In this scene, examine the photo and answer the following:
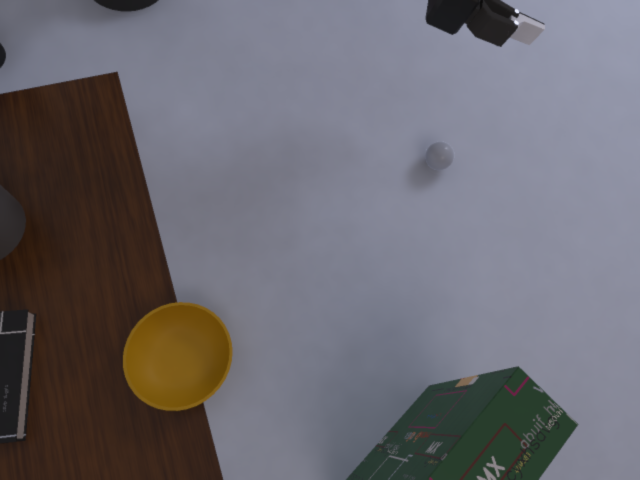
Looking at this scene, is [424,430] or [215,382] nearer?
[424,430]

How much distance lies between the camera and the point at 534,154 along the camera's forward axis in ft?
2.103

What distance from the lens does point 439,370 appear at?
1.728 ft

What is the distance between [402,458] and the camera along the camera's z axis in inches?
15.09

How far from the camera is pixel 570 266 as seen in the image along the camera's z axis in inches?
23.20

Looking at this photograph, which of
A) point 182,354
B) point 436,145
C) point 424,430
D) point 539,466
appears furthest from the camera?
point 436,145

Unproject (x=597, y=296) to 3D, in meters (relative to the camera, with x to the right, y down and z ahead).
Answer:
(0.331, 0.067, 0.580)

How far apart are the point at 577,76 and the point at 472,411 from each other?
56.8 centimetres

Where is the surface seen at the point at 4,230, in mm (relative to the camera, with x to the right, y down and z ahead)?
(-319, -10, 491)

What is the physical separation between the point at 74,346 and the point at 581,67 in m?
0.753

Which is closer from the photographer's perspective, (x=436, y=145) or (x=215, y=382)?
(x=215, y=382)

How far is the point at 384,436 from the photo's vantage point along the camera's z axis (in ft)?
1.618

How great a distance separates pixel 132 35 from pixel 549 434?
640mm

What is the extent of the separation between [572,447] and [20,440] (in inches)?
21.59

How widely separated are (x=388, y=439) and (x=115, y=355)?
28.5 centimetres

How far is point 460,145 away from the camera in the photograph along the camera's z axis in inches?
24.90

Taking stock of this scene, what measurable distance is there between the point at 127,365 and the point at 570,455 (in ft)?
1.518

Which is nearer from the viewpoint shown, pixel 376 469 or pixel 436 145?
pixel 376 469

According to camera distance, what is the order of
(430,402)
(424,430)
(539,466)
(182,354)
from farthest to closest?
(182,354) > (430,402) > (424,430) > (539,466)

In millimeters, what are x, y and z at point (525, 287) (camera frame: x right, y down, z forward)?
(242, 56, 573)

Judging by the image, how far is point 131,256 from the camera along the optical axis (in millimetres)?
530

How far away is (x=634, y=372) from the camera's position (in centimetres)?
55.2

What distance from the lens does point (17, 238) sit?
516 millimetres
